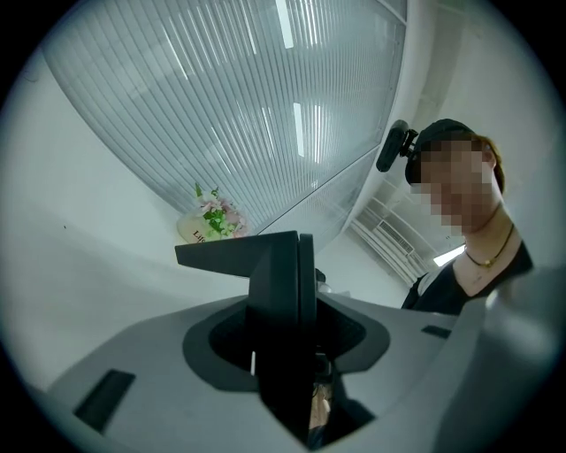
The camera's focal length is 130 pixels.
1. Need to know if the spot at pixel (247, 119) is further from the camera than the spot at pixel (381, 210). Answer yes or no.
no
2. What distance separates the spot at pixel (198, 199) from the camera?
0.30 meters
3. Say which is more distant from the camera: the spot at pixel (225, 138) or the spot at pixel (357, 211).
the spot at pixel (357, 211)
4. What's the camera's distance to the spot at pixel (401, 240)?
2.10 meters
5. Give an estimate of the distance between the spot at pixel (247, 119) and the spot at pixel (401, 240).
3.07 meters
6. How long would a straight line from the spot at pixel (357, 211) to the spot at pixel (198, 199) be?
2.84 meters
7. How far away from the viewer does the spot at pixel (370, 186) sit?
1.79 meters
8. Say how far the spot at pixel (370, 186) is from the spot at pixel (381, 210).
1.27 meters
